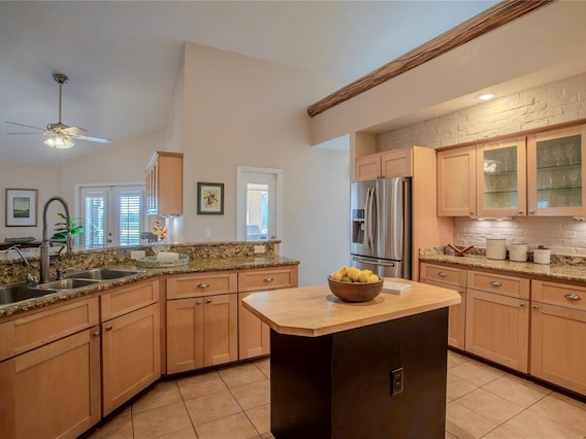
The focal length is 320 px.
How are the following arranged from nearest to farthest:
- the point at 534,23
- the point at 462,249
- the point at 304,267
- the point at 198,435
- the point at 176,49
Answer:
the point at 198,435 < the point at 534,23 < the point at 462,249 < the point at 176,49 < the point at 304,267

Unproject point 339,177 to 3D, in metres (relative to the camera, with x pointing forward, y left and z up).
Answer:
(5.47, -0.82, 0.72)

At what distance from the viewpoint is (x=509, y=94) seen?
2.91 meters

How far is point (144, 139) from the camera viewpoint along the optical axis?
696cm

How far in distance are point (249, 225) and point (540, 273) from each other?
358cm

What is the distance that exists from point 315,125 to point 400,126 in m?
1.55

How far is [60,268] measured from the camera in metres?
2.39

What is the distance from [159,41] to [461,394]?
4.84m

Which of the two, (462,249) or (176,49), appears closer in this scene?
(462,249)

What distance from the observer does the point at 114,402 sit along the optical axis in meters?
2.14

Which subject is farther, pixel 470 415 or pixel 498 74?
pixel 498 74

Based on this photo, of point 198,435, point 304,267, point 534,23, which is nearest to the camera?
point 198,435

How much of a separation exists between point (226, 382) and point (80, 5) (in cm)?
375

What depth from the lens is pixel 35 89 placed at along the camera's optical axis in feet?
14.3

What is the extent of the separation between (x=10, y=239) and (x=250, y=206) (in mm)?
5202

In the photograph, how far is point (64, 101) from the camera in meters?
4.83

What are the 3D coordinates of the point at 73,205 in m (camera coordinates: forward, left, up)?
(6.99, 4.67, 0.30)

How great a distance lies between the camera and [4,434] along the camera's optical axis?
5.05 ft

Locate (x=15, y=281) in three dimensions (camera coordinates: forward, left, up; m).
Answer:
(2.11, 1.77, -0.40)

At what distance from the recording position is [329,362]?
4.56 ft

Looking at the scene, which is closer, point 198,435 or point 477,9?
point 198,435

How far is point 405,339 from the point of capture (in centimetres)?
161

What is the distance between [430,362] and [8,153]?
7.86 meters
